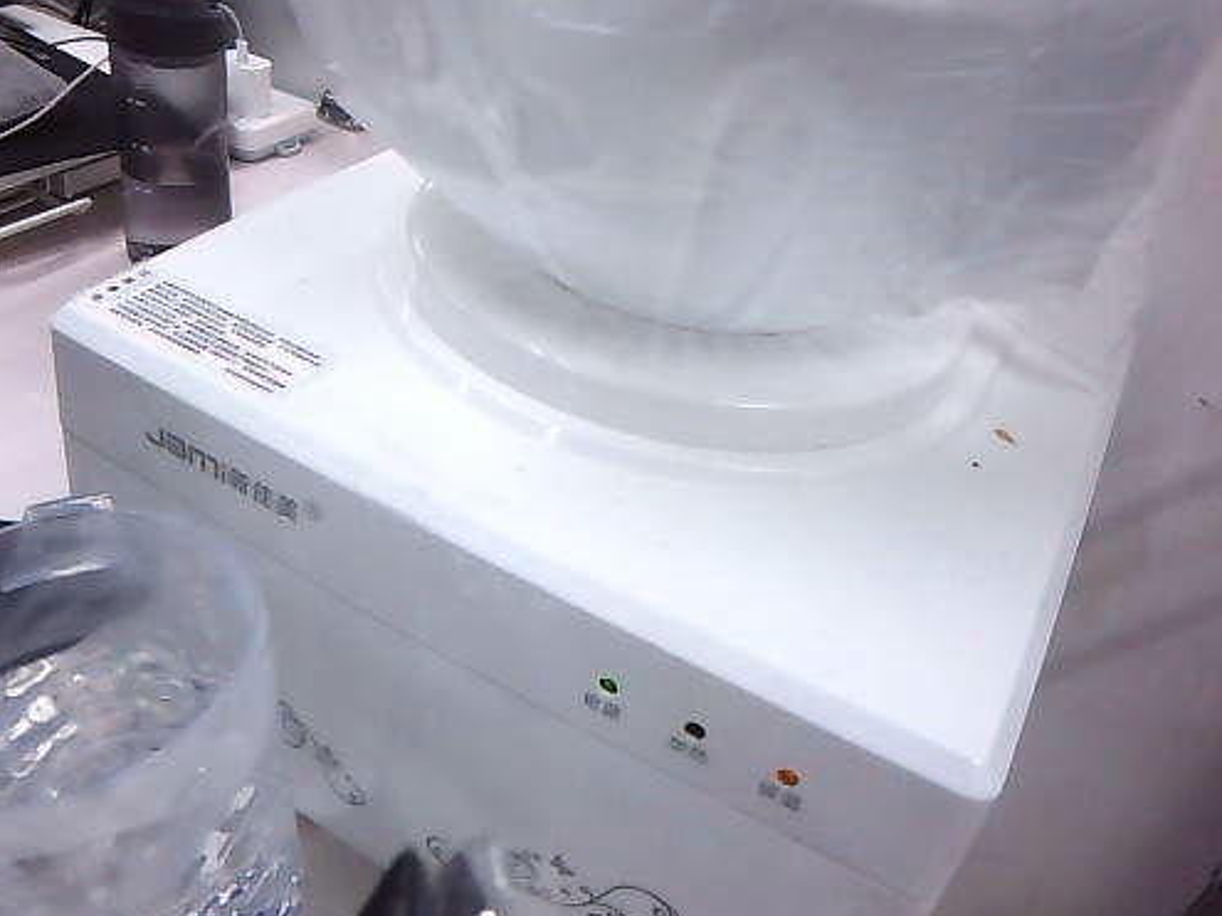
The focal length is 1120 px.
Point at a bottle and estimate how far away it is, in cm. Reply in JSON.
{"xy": [169, 25], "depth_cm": 65.5}
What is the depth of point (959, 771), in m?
0.25
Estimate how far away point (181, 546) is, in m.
0.24
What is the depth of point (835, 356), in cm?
33.1
